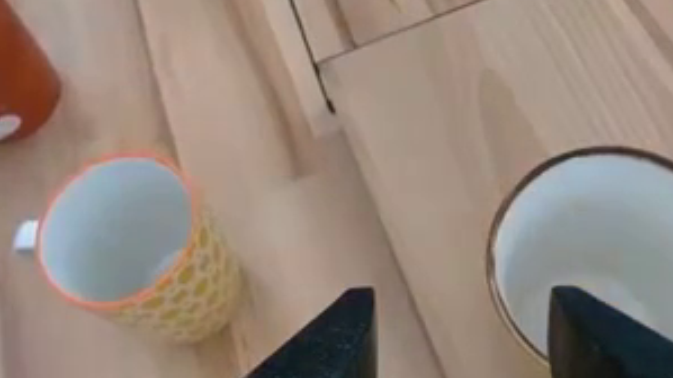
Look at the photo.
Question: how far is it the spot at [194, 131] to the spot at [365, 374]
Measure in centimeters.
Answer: They're about 45.7 cm apart.

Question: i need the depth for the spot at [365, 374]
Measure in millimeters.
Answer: Close to 88 mm.

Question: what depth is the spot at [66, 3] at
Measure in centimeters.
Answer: The depth is 61.5 cm.

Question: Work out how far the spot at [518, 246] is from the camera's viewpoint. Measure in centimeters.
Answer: Its depth is about 27.3 cm.

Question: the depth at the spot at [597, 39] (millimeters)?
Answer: About 443 mm from the camera.

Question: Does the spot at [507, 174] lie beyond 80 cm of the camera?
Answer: no

